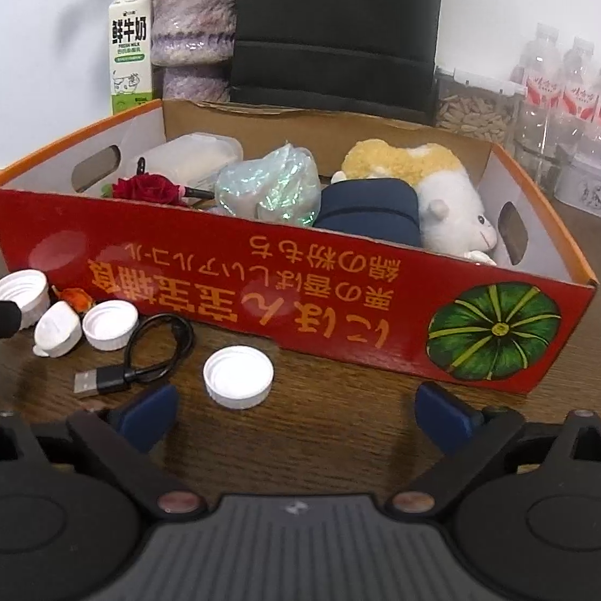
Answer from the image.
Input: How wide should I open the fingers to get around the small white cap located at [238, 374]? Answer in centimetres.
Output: 3.0 cm
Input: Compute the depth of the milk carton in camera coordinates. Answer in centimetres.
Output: 52.3 cm
